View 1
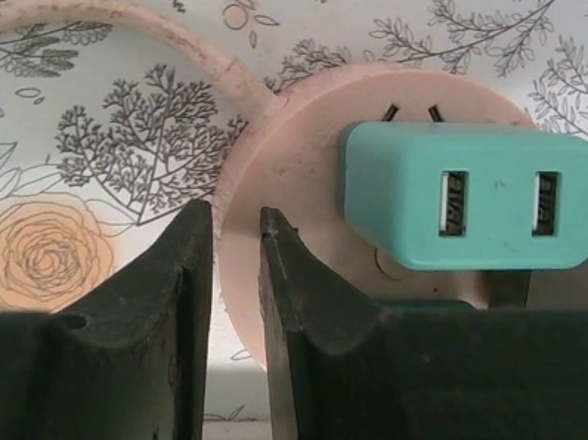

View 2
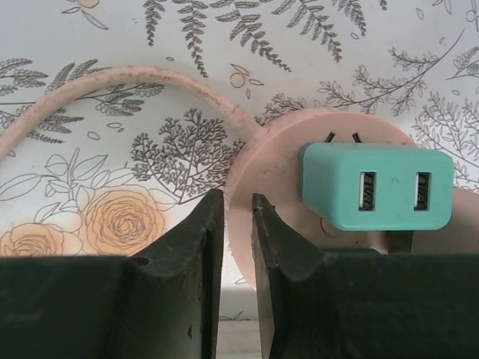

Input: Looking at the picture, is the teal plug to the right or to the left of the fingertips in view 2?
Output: right
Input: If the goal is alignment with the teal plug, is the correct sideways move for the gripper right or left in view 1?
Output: right
